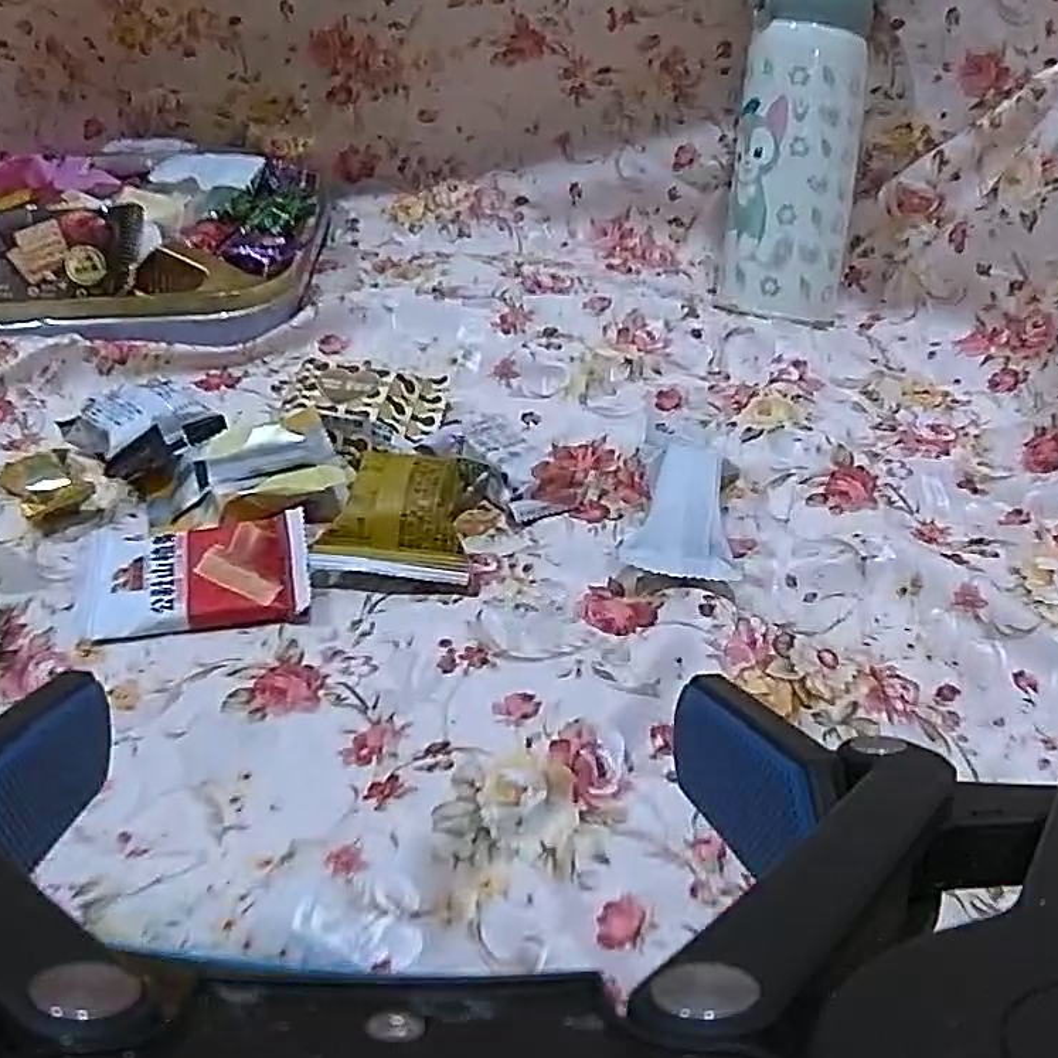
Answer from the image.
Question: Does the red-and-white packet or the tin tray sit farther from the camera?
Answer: the tin tray

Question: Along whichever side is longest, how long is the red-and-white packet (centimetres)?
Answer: 7.9 cm

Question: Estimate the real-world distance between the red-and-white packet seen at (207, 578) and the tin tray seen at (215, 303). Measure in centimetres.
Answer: 17.0 cm

